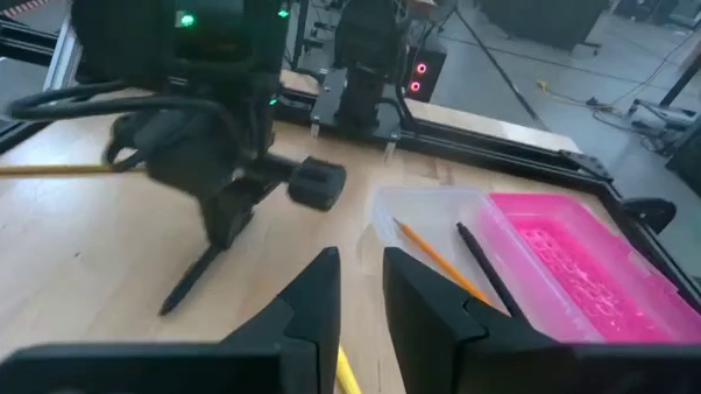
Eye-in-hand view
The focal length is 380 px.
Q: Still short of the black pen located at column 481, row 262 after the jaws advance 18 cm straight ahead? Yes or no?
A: yes
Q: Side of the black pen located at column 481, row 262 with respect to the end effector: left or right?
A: right
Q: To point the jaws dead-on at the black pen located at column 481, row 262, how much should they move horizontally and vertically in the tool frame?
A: 14.2 cm to the right; 12.8 cm down
